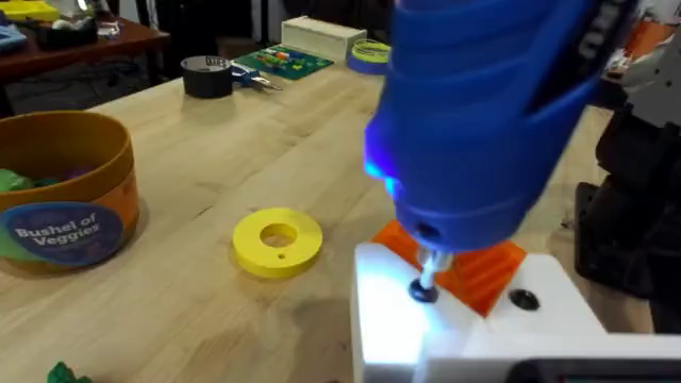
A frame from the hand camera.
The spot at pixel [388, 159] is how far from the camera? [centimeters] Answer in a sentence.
The range from the camera to the spot at pixel [388, 159] is 11.1 cm.

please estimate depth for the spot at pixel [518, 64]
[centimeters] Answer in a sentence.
From the look of it, the spot at pixel [518, 64] is 8.5 cm from the camera.

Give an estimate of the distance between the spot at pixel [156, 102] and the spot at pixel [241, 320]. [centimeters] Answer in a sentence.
A string stretched from the spot at pixel [156, 102] to the spot at pixel [241, 320] would measure 46.6 cm.

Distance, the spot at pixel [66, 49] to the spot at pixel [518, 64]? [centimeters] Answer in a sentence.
The spot at pixel [518, 64] lies at a distance from the spot at pixel [66, 49] of about 136.7 cm.

